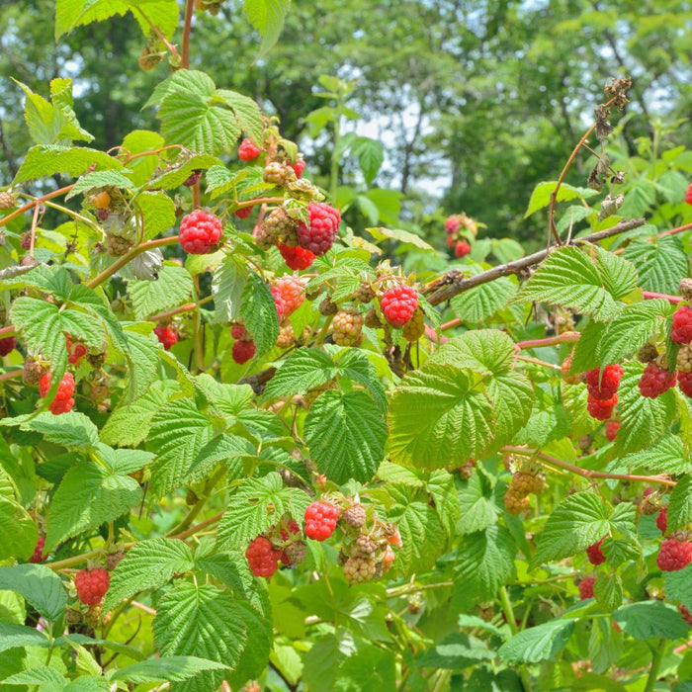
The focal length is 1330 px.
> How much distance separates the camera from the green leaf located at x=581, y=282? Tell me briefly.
Looks like 24.1 inches.
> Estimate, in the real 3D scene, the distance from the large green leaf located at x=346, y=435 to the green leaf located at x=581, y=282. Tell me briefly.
My estimate is 5.1 inches.
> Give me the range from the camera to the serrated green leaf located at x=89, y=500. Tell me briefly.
About 24.7 inches from the camera.
